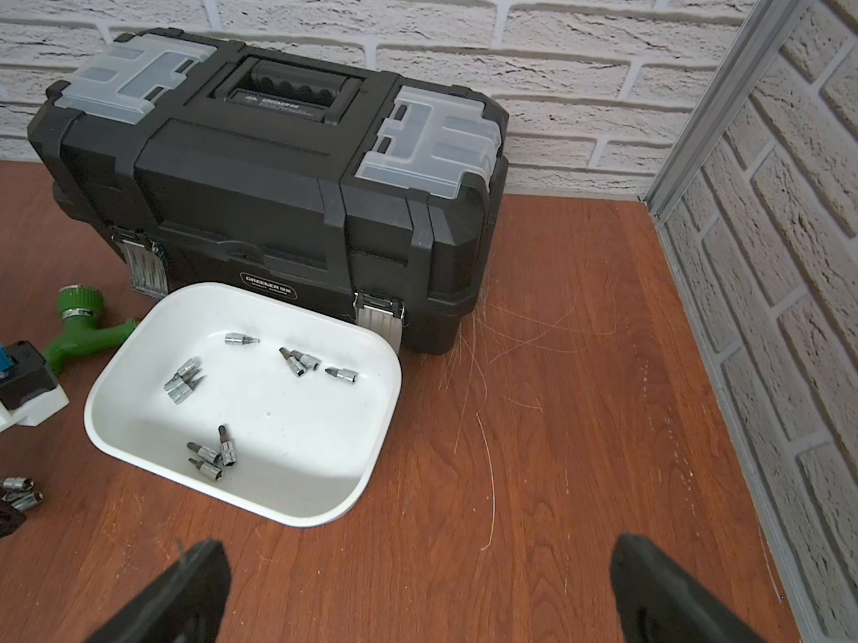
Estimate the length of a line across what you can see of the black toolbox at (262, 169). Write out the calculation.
Physical size ≈ 21.7 cm
Edge pixels: (237, 285), (288, 55)
Apparent size = √((288 - 237)² + (285 - 55)²) = 236 px
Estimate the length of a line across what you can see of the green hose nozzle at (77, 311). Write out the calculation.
Physical size ≈ 7.3 cm
Edge pixels: (66, 286), (96, 352)
Apparent size = √((96 - 66)² + (352 - 286)²) = 72 px
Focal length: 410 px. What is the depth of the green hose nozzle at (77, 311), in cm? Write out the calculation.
Depth = focal length · physical size / apparent size = 410 · 7.3 / 72 = 41.6 cm
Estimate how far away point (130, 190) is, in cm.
34.6
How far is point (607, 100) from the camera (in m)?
0.512
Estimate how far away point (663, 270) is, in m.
0.516
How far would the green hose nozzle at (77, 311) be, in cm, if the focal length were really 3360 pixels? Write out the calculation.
Depth = focal length · physical size / apparent size = 3360 · 7.3 / 72 = 340.7 cm
